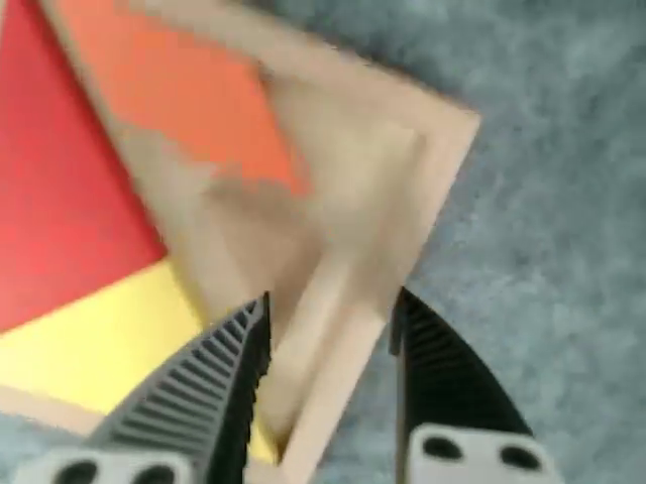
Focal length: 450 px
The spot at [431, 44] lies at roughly 11.5 cm from the camera.
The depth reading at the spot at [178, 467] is 7.3 cm.
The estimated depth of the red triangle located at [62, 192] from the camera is 11.9 cm.
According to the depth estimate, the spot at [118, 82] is 11.2 cm from the camera.
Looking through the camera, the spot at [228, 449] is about 8.5 cm away.
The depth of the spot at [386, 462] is 14.7 cm.
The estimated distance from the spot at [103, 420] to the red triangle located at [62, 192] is 6.5 cm.
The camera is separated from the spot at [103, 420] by 8.2 cm.
